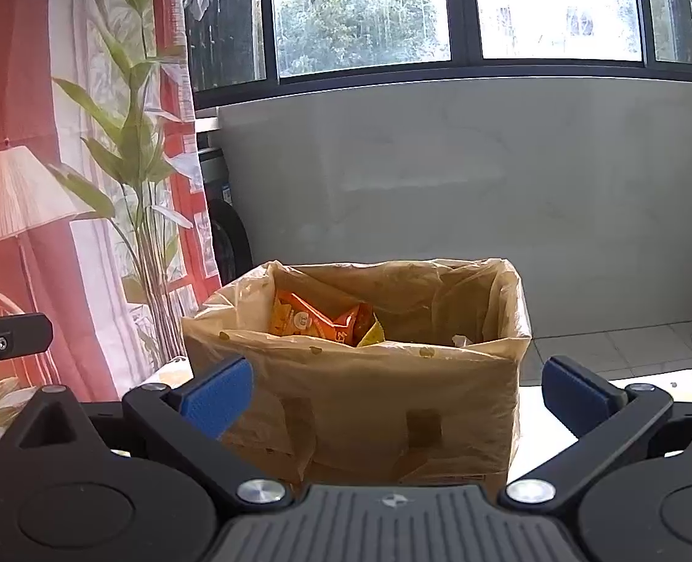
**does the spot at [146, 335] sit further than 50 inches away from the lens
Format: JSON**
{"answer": false}

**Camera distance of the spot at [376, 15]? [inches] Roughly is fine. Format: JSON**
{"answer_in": 59}

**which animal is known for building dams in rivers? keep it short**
the beaver

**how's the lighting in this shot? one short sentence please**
daylight comes in and the windows look very bright, almost washed out in places.

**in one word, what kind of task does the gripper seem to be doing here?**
picking

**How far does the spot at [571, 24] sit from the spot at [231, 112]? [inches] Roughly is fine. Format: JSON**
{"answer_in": 52}

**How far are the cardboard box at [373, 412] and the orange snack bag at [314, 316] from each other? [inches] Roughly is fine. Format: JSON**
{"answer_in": 6}

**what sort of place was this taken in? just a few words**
indoor room with windows

